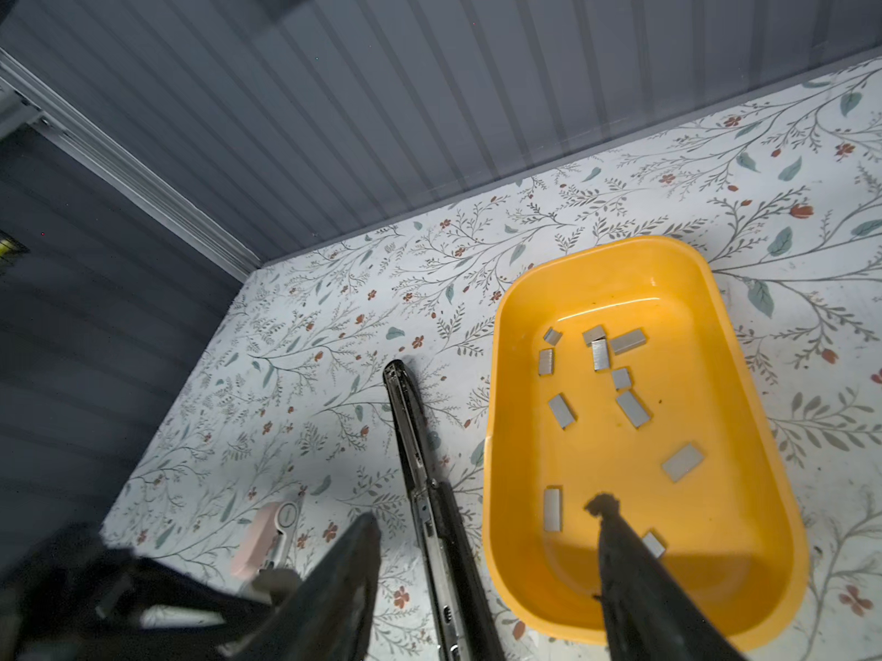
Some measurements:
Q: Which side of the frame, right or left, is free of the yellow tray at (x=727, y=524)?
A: left
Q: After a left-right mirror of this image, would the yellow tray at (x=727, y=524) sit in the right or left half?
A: left
